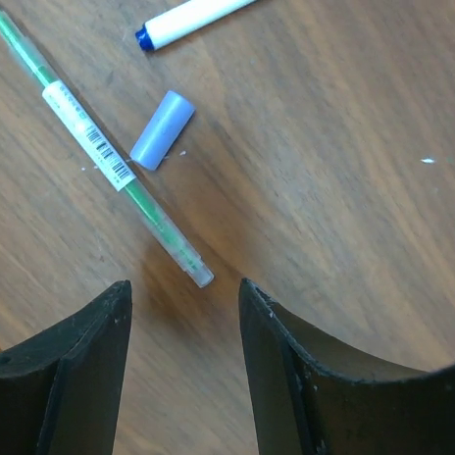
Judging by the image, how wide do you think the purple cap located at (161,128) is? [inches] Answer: 0.5 in
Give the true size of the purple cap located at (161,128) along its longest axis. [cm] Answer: 3.0 cm
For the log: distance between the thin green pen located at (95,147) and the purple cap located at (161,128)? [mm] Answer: 27 mm
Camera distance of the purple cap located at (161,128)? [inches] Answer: 5.9 in
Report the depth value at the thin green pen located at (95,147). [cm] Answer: 15.3 cm
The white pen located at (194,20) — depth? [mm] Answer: 143 mm
